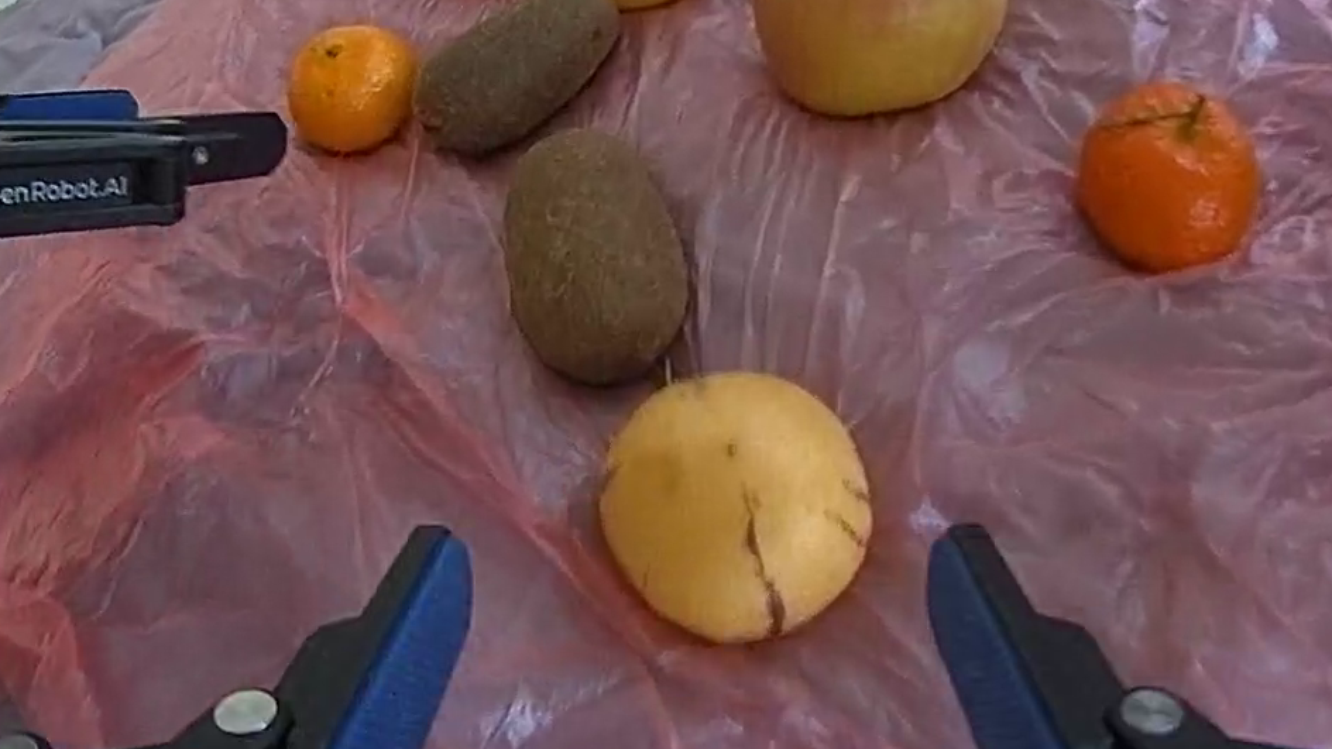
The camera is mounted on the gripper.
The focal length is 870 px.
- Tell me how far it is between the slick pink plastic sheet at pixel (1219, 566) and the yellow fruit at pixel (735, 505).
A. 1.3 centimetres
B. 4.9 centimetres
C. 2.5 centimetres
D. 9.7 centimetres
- D
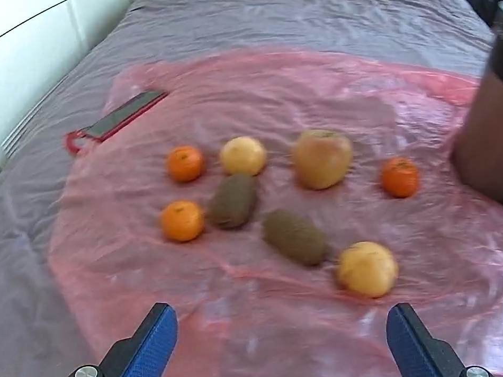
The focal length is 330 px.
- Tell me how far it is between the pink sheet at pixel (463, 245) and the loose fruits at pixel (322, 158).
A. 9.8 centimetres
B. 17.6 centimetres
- B
